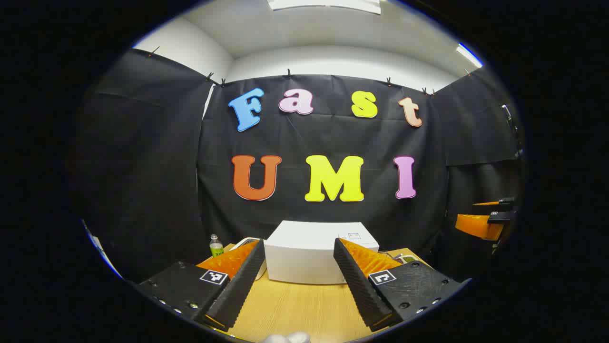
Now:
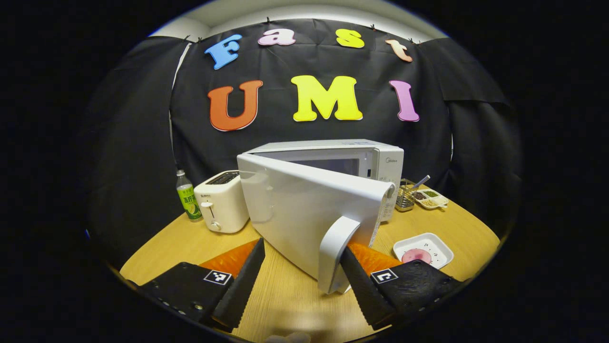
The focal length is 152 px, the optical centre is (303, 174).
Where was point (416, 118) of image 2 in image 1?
[412, 194]
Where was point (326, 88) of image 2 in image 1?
[335, 170]
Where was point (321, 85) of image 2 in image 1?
[332, 166]
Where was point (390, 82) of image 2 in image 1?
[394, 159]
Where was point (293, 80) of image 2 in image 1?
[307, 160]
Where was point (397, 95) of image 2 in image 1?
[399, 173]
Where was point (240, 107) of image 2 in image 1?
[260, 180]
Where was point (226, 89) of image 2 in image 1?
[248, 159]
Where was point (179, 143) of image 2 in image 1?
[203, 198]
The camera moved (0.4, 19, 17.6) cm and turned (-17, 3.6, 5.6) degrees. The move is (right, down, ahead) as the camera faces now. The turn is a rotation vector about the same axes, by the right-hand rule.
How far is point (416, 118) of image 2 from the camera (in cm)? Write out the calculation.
Match in image 1: (412, 194)
Lens distortion: too large to triangulate
Depth ≈ 63.8 cm
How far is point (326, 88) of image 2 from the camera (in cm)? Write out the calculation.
Match in image 1: (335, 170)
Lens distortion: too large to triangulate
Depth ≈ 64.7 cm
